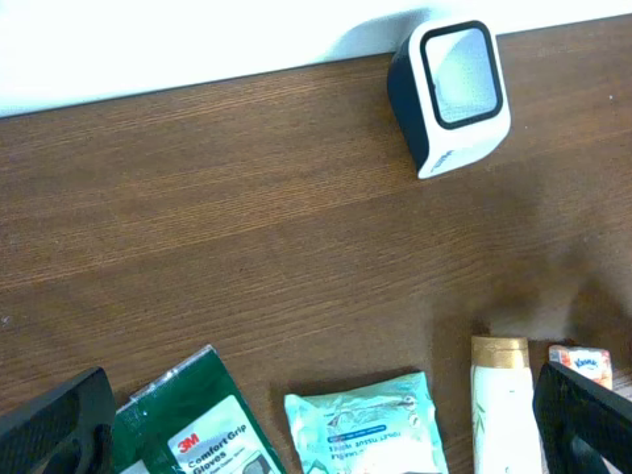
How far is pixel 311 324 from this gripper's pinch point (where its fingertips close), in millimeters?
291

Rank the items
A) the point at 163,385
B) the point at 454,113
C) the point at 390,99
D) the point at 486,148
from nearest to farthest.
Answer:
the point at 163,385 → the point at 454,113 → the point at 486,148 → the point at 390,99

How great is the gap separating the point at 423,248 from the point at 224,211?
0.632 ft

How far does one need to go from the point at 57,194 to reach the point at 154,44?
0.152 metres

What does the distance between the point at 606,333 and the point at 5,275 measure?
562 mm

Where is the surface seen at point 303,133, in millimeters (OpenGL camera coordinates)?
(-12, 101, -419)

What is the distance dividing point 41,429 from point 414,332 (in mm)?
357

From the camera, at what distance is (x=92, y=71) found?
360 millimetres

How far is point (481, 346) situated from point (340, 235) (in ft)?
0.525

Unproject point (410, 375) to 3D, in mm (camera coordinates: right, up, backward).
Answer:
(84, -124, -378)

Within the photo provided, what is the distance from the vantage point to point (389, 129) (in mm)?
435

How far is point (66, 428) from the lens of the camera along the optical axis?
80 millimetres

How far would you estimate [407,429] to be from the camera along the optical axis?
34.9 centimetres

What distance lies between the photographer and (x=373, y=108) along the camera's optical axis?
1.434 feet

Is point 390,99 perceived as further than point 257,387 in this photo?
Yes

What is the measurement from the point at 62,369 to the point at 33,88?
0.232 m

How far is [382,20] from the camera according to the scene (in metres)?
0.400

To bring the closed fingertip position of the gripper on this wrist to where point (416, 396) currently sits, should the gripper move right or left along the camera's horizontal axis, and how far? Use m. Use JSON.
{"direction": "right", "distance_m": 0.086}

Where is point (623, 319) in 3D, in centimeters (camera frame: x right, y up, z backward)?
(32.4, -8.7, -43.7)

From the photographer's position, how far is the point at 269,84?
0.423m

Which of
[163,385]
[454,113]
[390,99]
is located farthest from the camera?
[390,99]

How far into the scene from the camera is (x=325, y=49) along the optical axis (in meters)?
0.420

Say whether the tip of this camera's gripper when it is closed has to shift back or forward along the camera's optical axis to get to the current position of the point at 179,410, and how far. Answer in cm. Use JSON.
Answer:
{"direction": "forward", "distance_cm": 24.6}

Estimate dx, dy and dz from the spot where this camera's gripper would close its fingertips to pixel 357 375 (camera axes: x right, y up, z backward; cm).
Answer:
(3.6, -9.0, -28.5)

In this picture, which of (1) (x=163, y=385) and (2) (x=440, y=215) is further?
(2) (x=440, y=215)

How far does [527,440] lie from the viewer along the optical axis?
35.7 cm

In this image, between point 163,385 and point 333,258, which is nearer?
point 163,385
